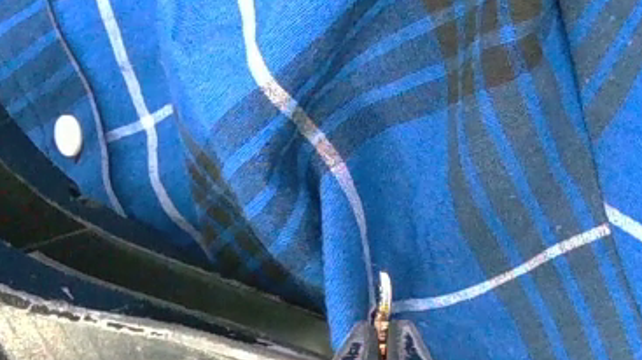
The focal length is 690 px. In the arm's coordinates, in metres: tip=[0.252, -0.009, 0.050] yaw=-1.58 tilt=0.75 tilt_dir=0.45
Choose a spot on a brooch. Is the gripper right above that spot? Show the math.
Brooch: pixel (385, 292)
Spot straight below the gripper: (428, 299)
Offset right in the picture ≈ -0.009 m
Offset up in the picture ≈ 0.003 m
Picture right, in the arm's axes = (cos(yaw), sin(yaw)) = (cos(-1.58), sin(-1.58)) = (-0.009, -1.000)
Picture up, in the arm's axes = (-sin(yaw), cos(yaw)) = (1.000, -0.009)
Move = offset right · picture right + offset up · picture up = -0.009 · (-0.009, -1.000) + 0.003 · (1.000, -0.009) = (0.003, 0.009) m
New position = tip + move = (0.252, -0.009) + (0.003, 0.009) = (0.255, 0.000) m
Distance to move = √(0.003² + 0.009²) = 0.009 m
Lined up (within 0.02 m)? 0.009 < 0.02, so yes
